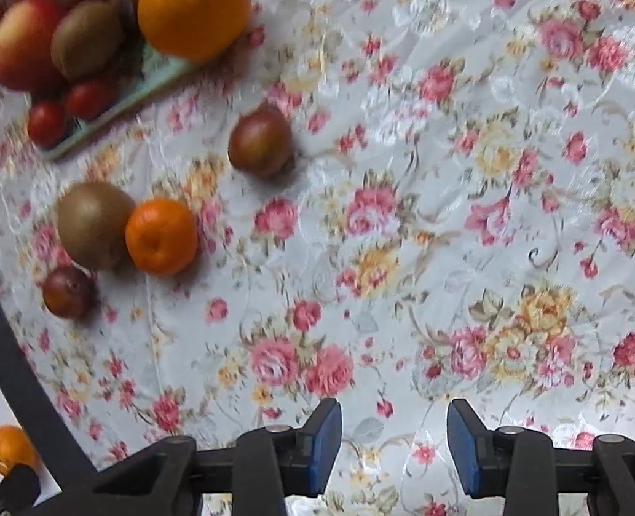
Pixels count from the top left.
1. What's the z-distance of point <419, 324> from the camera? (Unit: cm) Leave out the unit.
22.2
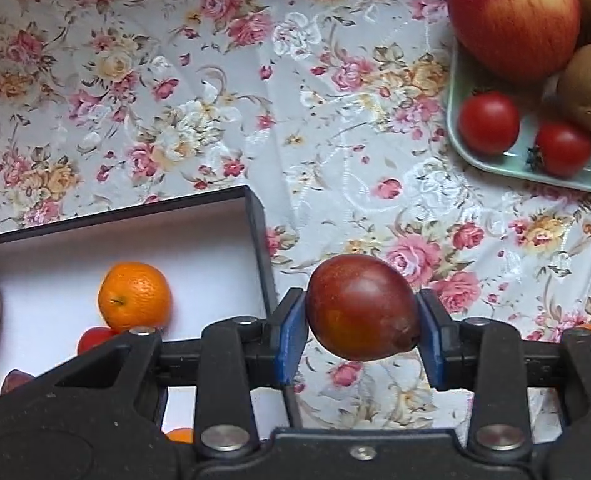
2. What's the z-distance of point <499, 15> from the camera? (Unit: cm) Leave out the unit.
18.7
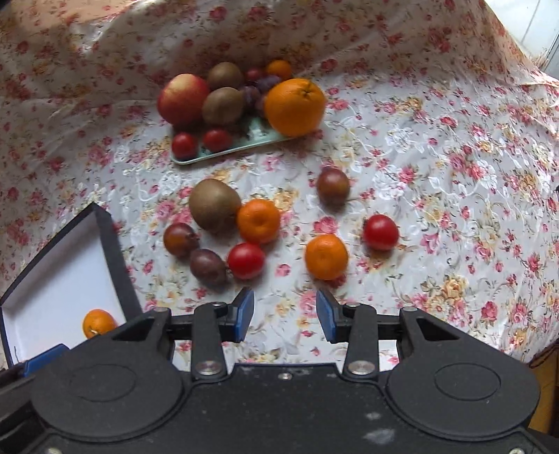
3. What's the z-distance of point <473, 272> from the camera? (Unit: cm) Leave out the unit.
22.1
